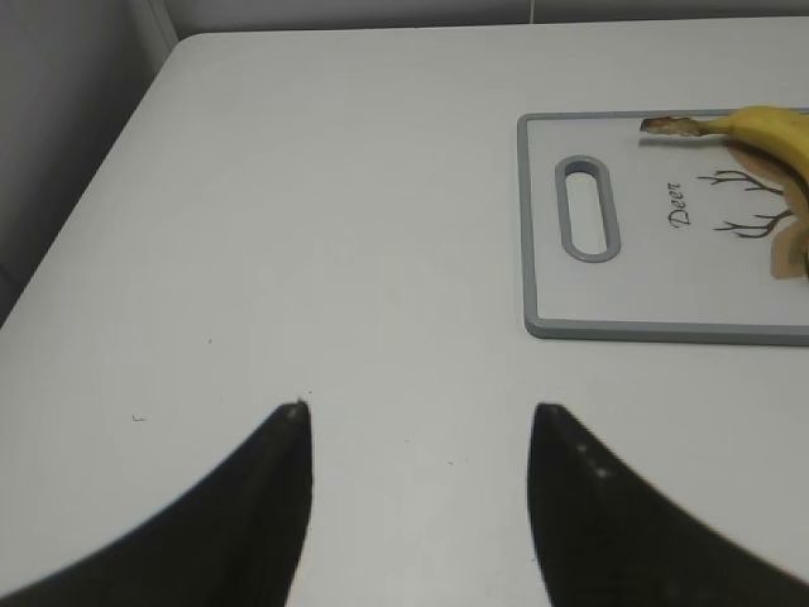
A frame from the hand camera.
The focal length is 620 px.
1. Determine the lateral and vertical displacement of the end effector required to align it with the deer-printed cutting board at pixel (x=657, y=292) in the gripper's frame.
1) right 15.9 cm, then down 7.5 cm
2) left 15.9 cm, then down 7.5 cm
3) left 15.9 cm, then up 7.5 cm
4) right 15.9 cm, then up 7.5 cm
1) right 15.9 cm, then down 7.5 cm
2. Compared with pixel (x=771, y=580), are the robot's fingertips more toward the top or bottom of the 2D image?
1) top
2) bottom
1) top
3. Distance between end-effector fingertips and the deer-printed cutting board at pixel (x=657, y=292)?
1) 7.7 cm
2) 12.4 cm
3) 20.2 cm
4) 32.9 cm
4) 32.9 cm
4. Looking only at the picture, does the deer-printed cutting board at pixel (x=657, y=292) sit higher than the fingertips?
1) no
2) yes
2) yes
